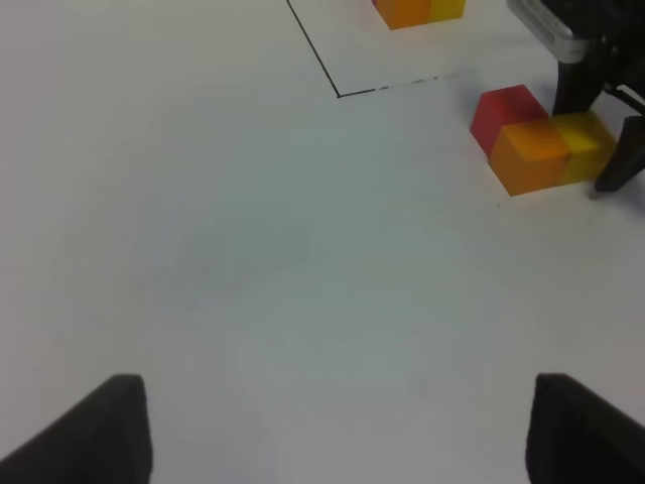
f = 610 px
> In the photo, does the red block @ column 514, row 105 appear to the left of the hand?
no
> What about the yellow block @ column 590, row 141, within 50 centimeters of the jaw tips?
yes
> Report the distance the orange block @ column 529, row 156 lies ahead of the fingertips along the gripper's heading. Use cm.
approx. 33.0 centimeters
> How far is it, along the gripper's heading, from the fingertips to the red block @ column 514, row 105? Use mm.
approx. 379 millimeters
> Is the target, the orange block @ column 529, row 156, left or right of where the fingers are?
right
